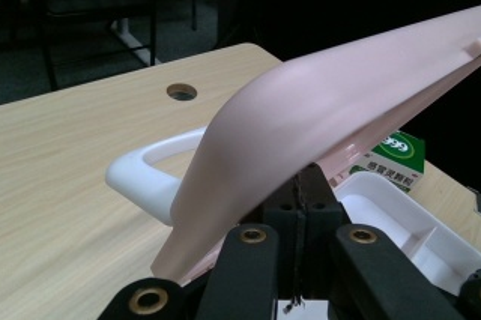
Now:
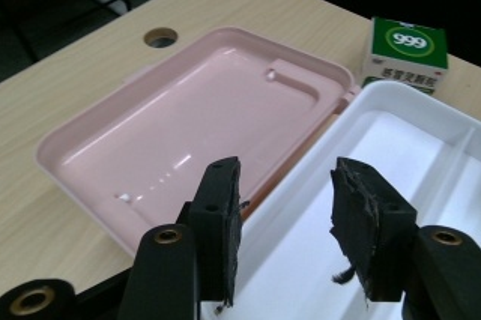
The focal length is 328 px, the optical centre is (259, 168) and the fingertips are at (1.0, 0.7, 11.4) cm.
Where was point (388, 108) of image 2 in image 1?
[369, 196]
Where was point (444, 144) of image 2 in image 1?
[411, 236]
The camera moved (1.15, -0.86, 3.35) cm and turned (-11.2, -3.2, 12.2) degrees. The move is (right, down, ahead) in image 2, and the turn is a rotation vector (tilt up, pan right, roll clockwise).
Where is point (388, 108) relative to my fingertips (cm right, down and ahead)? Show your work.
Same point in image 1: (369, 196)
Lens distortion: small
Without the rotation = (369, 196) rotated by (11.2, 3.2, -12.2) degrees = (388, 105)
Shift in y = 105 − 108 = -3 px, too small to triangulate
Depth by eye ≈ 26.1 cm
Right of the camera = (x − centre x) × depth / focal length = (388 − 259) × 26.1 / 328 = 10.3 cm
Down from the camera = (y − centre y) × depth / focal length = (108 − 168) × 26.1 / 328 = -4.8 cm
From the fingertips = (right, down, depth) − fingertips = (10.3, -4.8, 26.1) − (1.0, 0.7, 11.4) = (9.3, -5.5, 14.7) cm
Between the fingers? no
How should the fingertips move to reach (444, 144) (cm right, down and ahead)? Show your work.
Same point in image 1: (411, 236)
Lens distortion: small
Without the rotation = (411, 236) rotated by (11.2, 3.2, -12.2) degrees = (436, 136)
Shift in x = 436 − 444 = -8 px, too small to triangulate
Depth by eye ≈ 24.8 cm
Right of the camera = (x − centre x) × depth / focal length = (444 − 259) × 24.8 / 328 = 14.0 cm
Down from the camera = (y − centre y) × depth / focal length = (144 − 168) × 24.8 / 328 = -1.8 cm
From the fingertips = (right, down, depth) − fingertips = (14.0, -1.8, 24.8) − (1.0, 0.7, 11.4) = (13.0, -2.5, 13.4) cm
Between the fingers? no
